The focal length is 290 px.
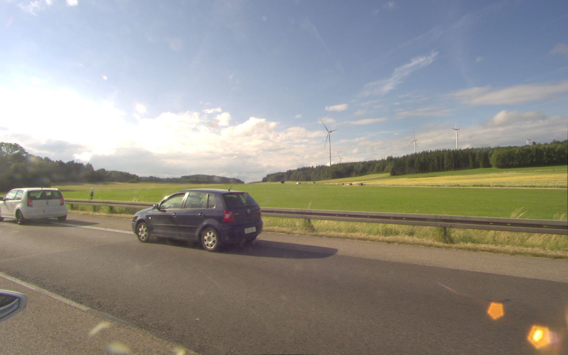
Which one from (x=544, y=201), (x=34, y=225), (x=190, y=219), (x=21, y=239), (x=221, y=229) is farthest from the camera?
(x=544, y=201)

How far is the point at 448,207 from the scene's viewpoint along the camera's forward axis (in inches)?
1429

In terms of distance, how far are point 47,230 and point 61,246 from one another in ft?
12.2

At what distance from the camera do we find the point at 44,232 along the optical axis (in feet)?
31.8

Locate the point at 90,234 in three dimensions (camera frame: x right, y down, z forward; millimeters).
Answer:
(-6237, 1577, 9319)

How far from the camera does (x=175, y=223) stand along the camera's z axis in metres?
7.33

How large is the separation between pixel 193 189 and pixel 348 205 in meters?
36.9

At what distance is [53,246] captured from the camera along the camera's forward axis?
7.30 m

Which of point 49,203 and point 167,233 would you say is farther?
point 49,203

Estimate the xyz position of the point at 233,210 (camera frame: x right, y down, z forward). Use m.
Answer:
(-1.18, 0.60, 6.71)

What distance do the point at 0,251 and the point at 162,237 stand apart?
3.55 meters

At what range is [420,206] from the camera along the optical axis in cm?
3811

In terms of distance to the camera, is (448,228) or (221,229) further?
(448,228)

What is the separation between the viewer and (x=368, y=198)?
56573 millimetres

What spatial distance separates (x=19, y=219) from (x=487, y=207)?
142 feet

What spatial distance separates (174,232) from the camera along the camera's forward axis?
7.35 m

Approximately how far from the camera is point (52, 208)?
488 inches

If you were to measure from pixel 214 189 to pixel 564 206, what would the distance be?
4275 cm

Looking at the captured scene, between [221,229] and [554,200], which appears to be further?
[554,200]

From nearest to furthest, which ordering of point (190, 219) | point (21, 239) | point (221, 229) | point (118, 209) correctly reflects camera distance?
point (221, 229), point (190, 219), point (21, 239), point (118, 209)

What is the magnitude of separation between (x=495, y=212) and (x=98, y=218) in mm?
34270

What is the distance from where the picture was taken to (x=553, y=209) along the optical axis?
3088cm

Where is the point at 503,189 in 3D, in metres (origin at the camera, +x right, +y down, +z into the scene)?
(55.94, 1.50, 74.32)
